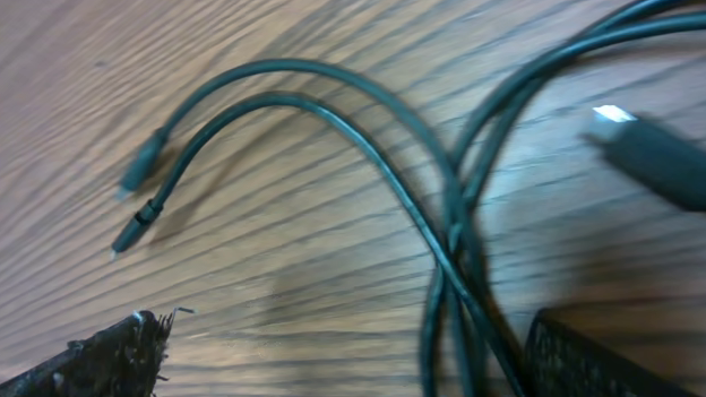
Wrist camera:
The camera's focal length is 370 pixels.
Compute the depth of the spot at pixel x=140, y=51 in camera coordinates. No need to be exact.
Close to 7 inches.
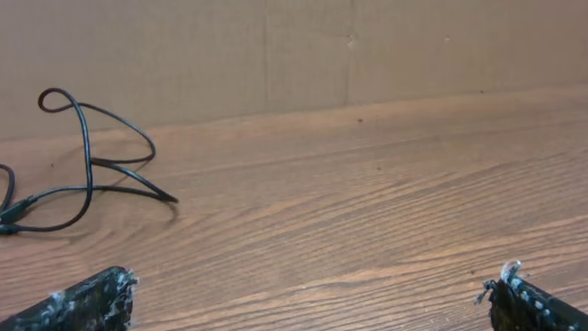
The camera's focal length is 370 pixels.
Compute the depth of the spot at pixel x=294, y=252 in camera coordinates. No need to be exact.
Close to 14 inches.
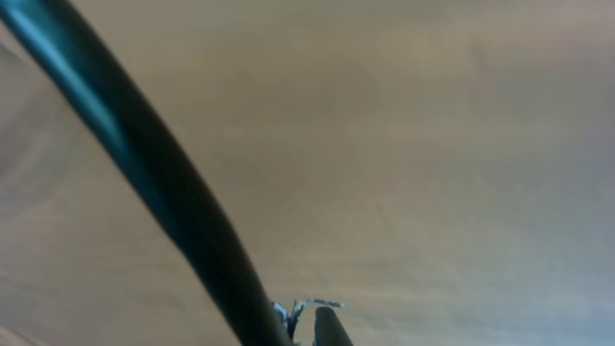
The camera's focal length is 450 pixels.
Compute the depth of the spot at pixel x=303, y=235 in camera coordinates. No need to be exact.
Close to 12 inches.
